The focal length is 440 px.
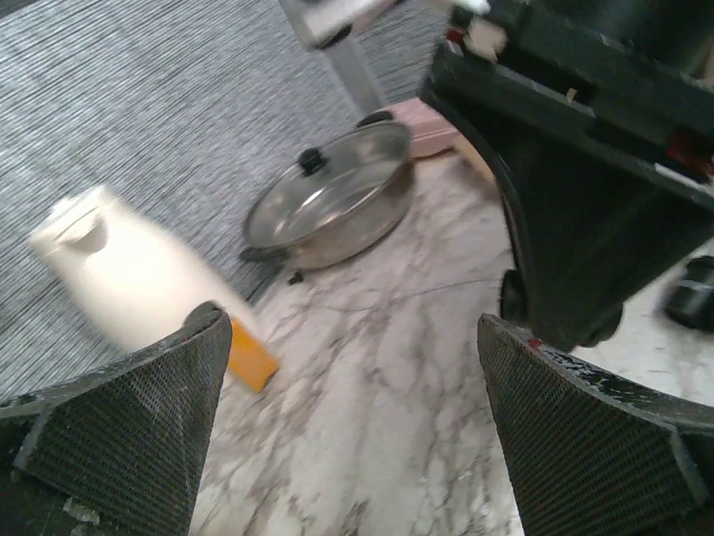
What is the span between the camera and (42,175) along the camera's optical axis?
0.505m

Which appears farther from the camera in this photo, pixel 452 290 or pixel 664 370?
pixel 452 290

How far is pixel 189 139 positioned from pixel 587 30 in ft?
2.007

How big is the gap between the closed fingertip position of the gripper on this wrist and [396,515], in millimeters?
212

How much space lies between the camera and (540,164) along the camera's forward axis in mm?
137

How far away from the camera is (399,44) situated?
2.452 ft

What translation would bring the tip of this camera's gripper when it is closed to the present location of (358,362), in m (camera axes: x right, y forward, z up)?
(0.008, 0.282, -0.074)

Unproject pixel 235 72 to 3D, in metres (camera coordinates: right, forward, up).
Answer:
(-0.187, 0.674, 0.306)

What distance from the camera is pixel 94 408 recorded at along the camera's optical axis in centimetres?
7.6

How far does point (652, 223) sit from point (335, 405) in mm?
325

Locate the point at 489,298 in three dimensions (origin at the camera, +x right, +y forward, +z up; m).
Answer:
(0.122, 0.404, -0.027)

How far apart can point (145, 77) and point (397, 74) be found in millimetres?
426

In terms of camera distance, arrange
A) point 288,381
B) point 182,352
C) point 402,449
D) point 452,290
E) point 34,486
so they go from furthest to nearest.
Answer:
1. point 288,381
2. point 452,290
3. point 402,449
4. point 182,352
5. point 34,486

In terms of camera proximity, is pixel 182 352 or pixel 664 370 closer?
pixel 182 352

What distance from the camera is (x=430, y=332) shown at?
1.349 feet

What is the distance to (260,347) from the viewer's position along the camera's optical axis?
0.469 meters

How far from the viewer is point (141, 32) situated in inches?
22.50

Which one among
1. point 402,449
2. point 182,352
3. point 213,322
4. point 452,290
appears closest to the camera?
point 182,352

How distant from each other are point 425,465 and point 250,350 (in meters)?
0.225

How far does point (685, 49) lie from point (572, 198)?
4.6cm

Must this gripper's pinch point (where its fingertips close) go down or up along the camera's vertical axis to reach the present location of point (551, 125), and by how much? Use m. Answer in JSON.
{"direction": "up", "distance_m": 0.060}

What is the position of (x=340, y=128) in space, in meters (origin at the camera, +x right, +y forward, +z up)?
(-0.030, 0.831, 0.268)

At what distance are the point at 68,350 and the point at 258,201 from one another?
0.324 m

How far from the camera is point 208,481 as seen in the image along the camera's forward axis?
0.418 m

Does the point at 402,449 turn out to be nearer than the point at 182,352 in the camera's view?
No

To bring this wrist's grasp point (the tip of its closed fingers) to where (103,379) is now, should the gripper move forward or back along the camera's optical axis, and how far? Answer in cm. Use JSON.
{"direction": "back", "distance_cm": 6.1}

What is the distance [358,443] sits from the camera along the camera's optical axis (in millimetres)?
358
